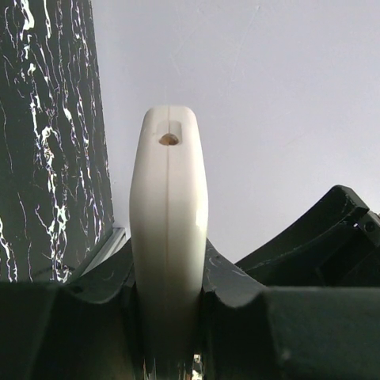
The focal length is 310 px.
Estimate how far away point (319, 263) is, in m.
0.180
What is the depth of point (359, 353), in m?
0.030
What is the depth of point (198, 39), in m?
0.651
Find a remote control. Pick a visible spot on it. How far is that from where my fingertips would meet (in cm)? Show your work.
Where the fingertips would meet: at (168, 233), depth ≈ 14.9 cm
Remote control: at (167, 182), depth ≈ 7.0 cm
Forward = object depth − fingertip depth = 7.0 − 14.9 = -7.9 cm
Right of the fingertips ≈ 0.1 cm
Down from the fingertips ≈ -2.2 cm
Straight-line distance = √(forward² + right² + down²) = √((-7.9)² + 0.1² + (-2.2)²) = 8.2 cm
